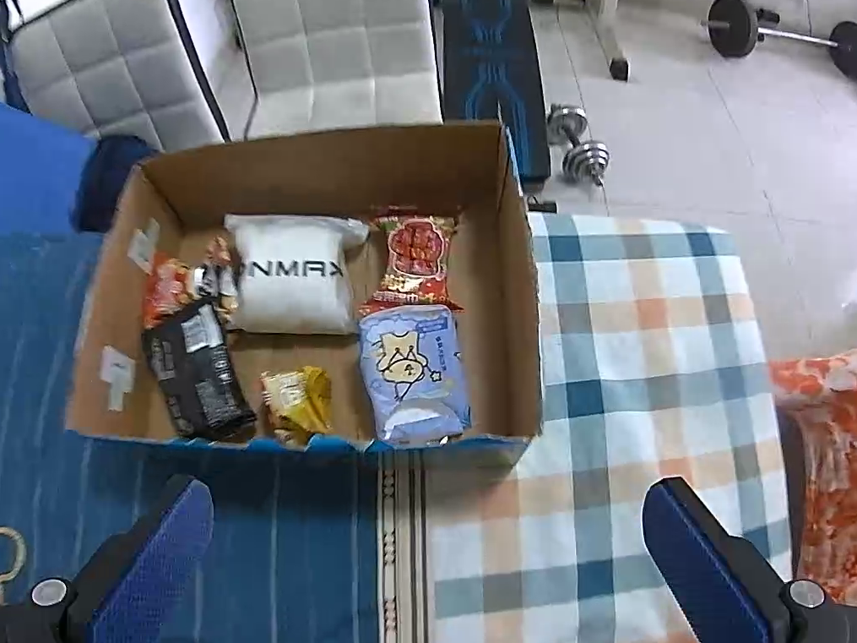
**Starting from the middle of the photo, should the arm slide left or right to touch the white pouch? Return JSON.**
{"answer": "left"}

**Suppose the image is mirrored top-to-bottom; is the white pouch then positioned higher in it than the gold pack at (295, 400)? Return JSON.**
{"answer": "no"}

